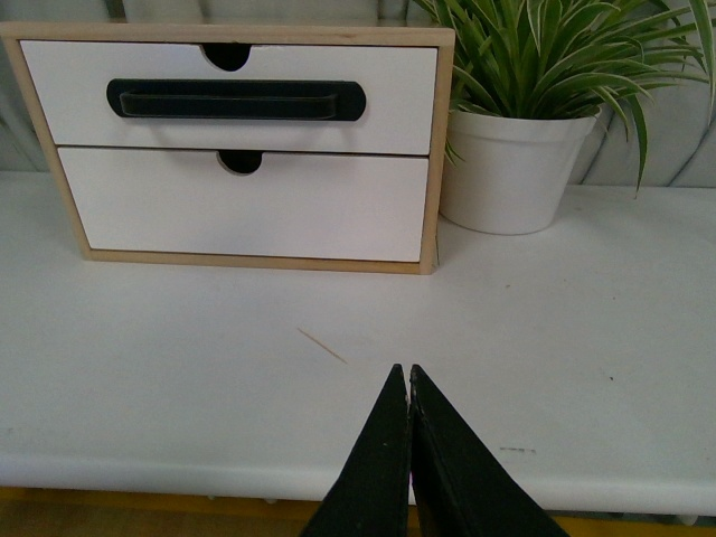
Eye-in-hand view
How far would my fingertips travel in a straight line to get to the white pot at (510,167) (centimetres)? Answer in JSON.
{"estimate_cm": 41.5}
